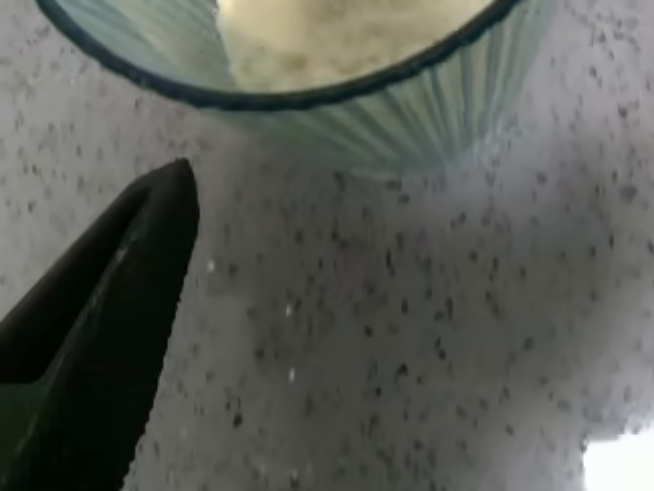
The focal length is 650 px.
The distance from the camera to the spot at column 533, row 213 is 171 millimeters.
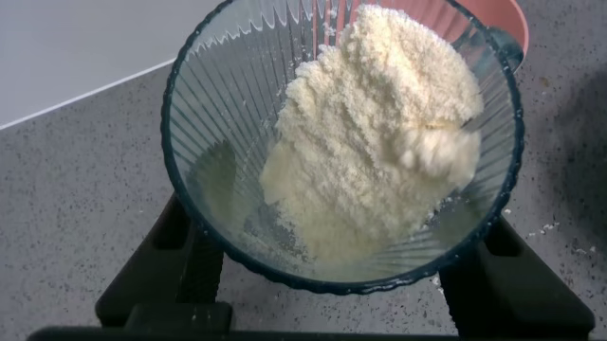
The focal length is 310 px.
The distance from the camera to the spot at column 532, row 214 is 248 millimeters.
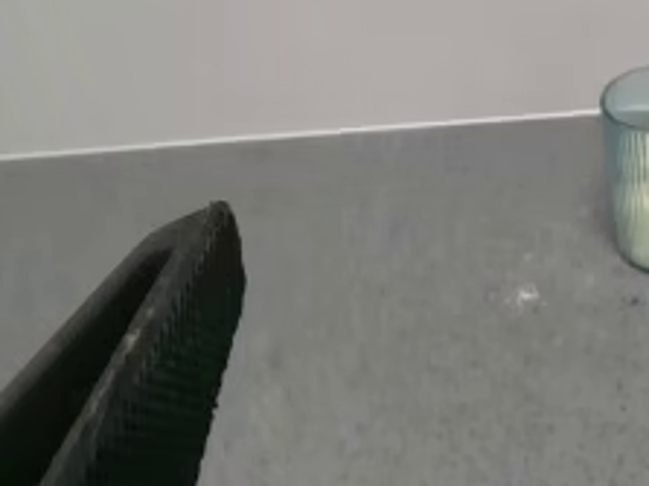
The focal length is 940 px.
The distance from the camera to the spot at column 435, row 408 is 515 millimeters.
